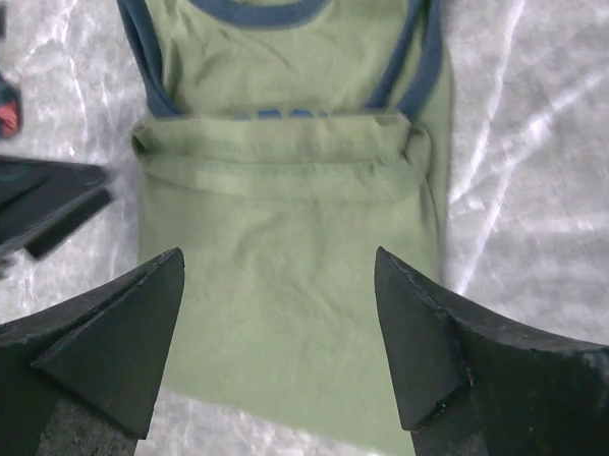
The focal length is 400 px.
Check: the navy neckline at 234,12 lies to the left of the end effector?
yes
So if I just push forward from here, do I pass within 5cm of the green cloth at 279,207?
no
How far is it, along the gripper's heading, from the fingertips to the green cloth in cm? Number only.
12
how far ahead of the gripper tips is the navy neckline at 234,12 along its axis
Report lengths in cm. Number only.
23
